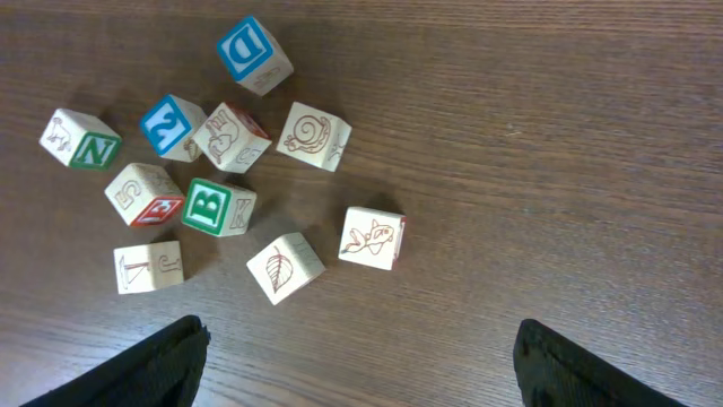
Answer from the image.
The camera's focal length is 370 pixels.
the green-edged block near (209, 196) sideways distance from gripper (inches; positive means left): 3.6
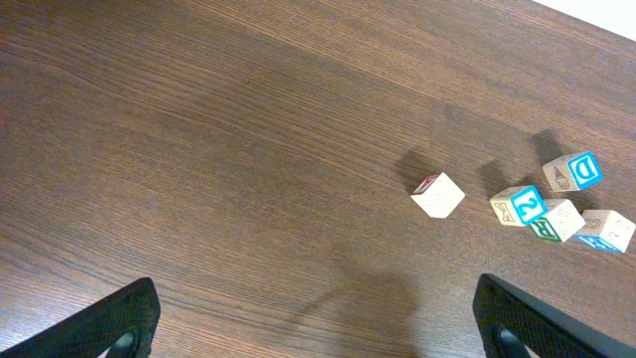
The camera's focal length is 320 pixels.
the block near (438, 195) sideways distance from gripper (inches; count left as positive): -4.3
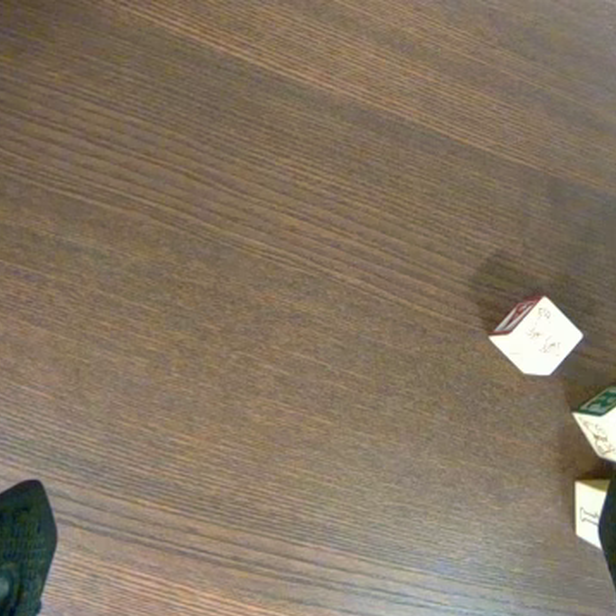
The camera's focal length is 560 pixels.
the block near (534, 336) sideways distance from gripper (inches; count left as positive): -4.2
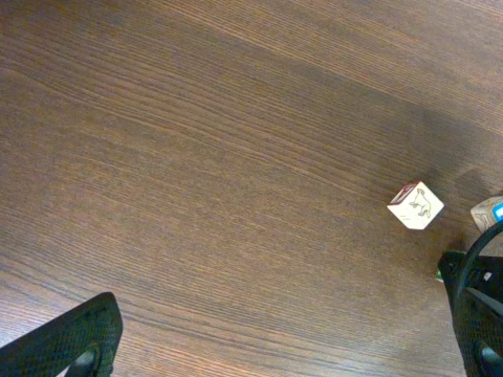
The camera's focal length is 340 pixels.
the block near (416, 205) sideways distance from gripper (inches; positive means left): -4.3
